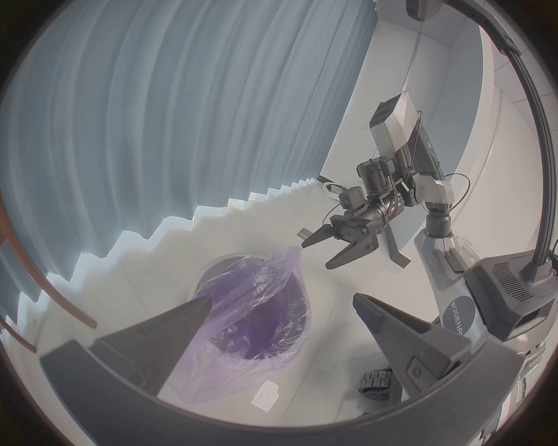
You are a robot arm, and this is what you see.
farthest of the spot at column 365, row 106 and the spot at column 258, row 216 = The spot at column 365, row 106
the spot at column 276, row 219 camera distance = 0.94 metres
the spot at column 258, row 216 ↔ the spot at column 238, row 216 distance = 0.12 metres
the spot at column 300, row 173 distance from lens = 1.51 metres
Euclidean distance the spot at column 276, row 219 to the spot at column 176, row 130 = 0.70 metres
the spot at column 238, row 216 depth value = 0.85 metres
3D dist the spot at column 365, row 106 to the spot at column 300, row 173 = 1.32 metres
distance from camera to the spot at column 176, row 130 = 0.43 metres
